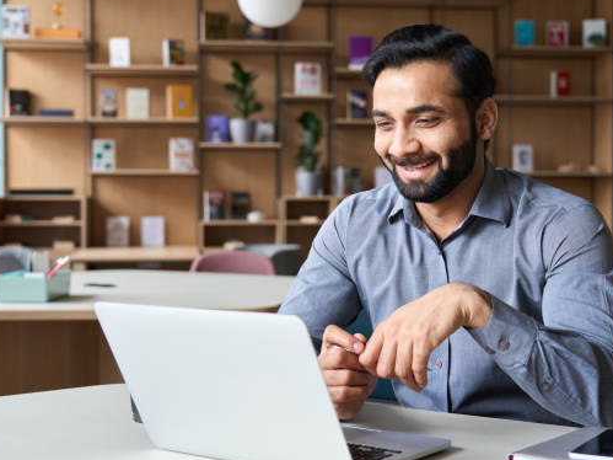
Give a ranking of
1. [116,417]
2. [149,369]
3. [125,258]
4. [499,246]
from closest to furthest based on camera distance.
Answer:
[149,369], [116,417], [499,246], [125,258]

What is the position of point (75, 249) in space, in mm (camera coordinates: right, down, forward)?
(-1710, 141, 6226)

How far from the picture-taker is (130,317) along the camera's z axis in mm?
1067

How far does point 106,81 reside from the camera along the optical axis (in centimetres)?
639

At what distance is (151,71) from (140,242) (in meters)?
1.30

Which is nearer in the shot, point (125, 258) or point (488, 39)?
point (125, 258)

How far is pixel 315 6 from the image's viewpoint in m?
6.53

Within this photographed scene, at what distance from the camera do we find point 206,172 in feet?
21.3

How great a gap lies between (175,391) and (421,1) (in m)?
5.80

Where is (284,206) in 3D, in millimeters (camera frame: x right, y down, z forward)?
(-166, -180, 6312)

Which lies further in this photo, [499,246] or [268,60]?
[268,60]

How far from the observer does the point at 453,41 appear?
1577 millimetres

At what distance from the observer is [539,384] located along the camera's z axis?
1.28 metres

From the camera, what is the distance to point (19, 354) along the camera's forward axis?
10.2 ft

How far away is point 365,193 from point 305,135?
14.5 ft

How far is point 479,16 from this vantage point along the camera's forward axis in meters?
6.62

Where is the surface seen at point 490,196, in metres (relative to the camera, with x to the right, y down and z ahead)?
(0.36, -0.07, 1.64)

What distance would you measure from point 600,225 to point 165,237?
5.29m

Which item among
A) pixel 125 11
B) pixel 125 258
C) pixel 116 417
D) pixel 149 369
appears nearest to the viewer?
pixel 149 369

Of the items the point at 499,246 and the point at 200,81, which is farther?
the point at 200,81

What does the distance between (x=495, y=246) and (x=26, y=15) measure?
5.31m

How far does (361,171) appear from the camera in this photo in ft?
21.7

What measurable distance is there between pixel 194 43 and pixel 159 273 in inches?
124
